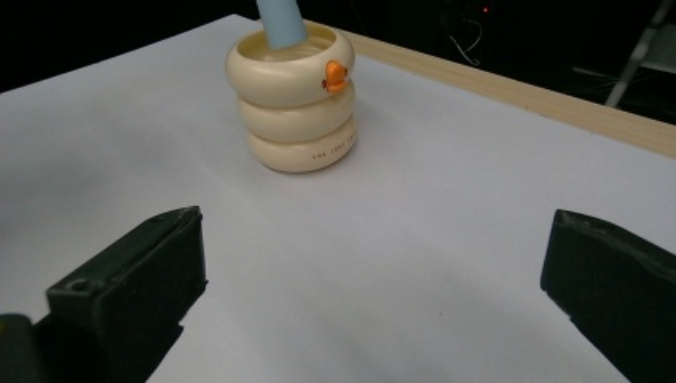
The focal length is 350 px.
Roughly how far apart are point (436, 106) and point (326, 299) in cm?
24.5

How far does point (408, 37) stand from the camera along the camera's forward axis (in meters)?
1.438

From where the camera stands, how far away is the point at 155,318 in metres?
0.068

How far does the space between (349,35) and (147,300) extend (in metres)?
0.590

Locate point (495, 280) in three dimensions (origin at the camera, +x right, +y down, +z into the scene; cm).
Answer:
(9.8, 5.5, 21.5)

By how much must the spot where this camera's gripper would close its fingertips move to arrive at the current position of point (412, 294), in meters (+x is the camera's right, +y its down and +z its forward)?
(0.037, 0.057, 0.101)

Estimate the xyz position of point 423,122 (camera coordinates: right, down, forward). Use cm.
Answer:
(8.6, -7.0, 34.9)

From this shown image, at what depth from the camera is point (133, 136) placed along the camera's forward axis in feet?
1.225

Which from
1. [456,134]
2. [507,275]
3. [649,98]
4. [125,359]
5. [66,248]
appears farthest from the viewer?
[649,98]

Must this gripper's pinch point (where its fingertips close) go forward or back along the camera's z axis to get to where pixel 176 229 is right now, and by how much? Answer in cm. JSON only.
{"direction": "back", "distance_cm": 3.7}

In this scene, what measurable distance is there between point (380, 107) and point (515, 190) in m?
0.165

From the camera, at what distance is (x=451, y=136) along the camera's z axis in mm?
328

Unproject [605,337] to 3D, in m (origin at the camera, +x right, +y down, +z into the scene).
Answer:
(0.054, 0.029, 0.069)

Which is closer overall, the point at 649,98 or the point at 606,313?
the point at 606,313

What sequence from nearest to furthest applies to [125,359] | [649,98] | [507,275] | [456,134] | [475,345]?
1. [125,359]
2. [475,345]
3. [507,275]
4. [456,134]
5. [649,98]

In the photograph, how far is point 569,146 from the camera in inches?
11.98

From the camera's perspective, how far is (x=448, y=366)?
18.2 cm

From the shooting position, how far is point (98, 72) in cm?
50.6

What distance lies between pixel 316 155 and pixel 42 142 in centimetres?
32.2

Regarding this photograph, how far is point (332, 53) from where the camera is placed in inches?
9.94

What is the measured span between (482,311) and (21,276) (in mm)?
320

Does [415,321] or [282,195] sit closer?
[415,321]

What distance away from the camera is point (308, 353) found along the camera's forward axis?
0.194 m

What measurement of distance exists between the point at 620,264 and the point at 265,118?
241 mm

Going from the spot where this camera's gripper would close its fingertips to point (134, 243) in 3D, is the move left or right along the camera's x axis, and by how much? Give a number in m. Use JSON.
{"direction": "left", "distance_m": 0.049}

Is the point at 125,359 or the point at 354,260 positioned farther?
the point at 354,260

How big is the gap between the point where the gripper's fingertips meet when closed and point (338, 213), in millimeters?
157
